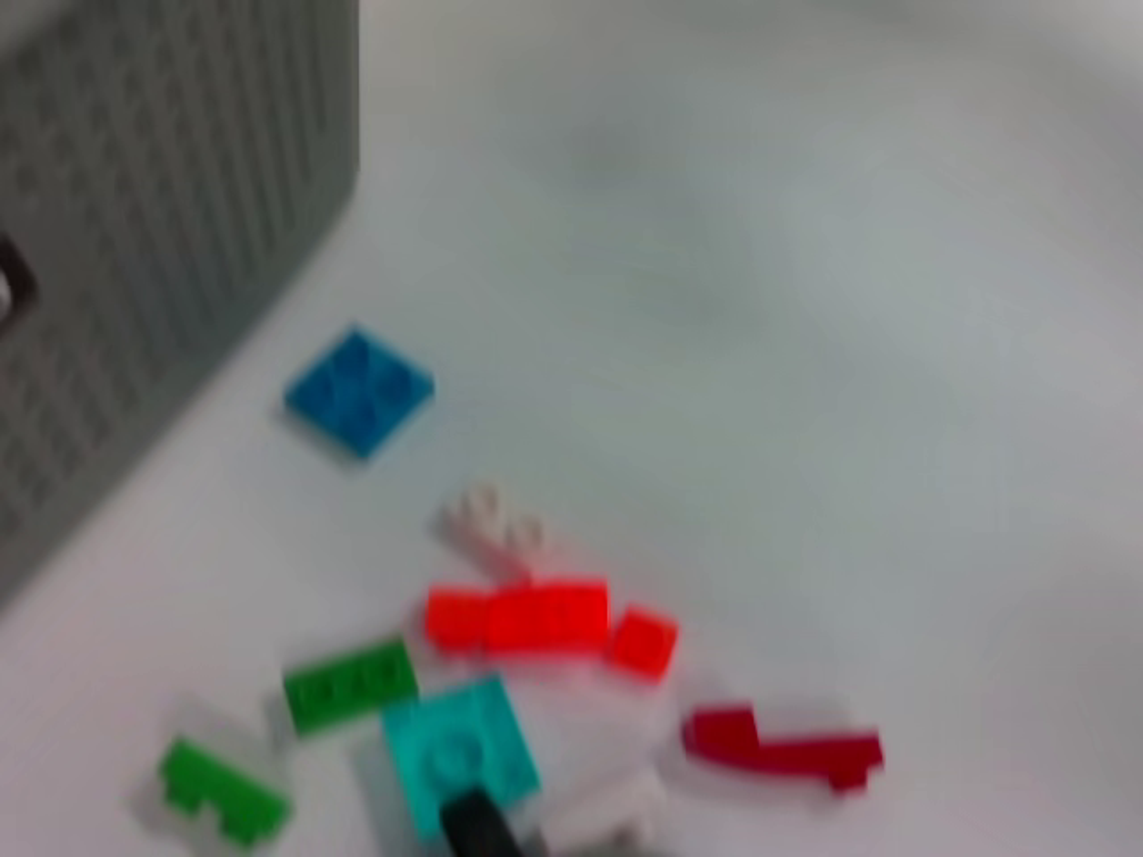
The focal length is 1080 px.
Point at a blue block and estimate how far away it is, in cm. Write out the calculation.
Location: (363, 388)
Edges: (321, 431), (397, 356)
Size in the image = sqrt((397 - 321)^2 + (431 - 356)^2) = 107 px
True size: about 3.2 cm
Distance from the camera = focal length * true size / size in the image = 1080 * 3.2 / 107 = 32.3 cm
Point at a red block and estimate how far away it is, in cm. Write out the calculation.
Location: (645, 641)
Edges: (616, 633), (671, 654)
Size in the image = sqrt((671 - 616)^2 + (654 - 633)^2) = 59 px
True size: about 1.5 cm
Distance from the camera = focal length * true size / size in the image = 1080 * 1.5 / 59 = 27.5 cm
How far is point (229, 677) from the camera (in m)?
0.279
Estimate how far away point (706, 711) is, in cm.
28.1
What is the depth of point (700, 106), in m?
0.400
